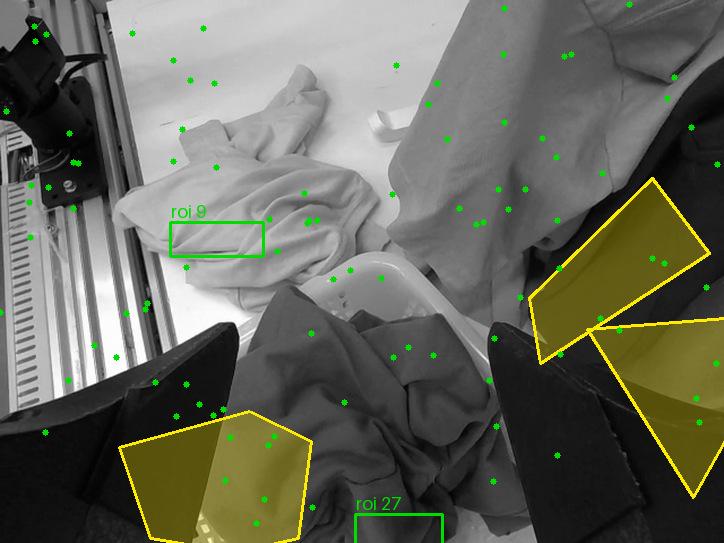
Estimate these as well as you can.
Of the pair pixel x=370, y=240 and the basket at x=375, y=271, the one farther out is pixel x=370, y=240.
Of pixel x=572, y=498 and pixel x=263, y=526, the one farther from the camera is pixel x=263, y=526.
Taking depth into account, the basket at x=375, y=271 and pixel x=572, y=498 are 0.258 m apart.
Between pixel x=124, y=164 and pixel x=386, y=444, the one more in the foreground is pixel x=386, y=444.
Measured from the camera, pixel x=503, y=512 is 0.303 m away.
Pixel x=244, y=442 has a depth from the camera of 0.268 m.
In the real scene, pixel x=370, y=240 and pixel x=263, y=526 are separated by 0.278 m, point to point.
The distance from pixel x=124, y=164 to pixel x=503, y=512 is 0.544 m.
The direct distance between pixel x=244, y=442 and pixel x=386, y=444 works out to 0.088 m.
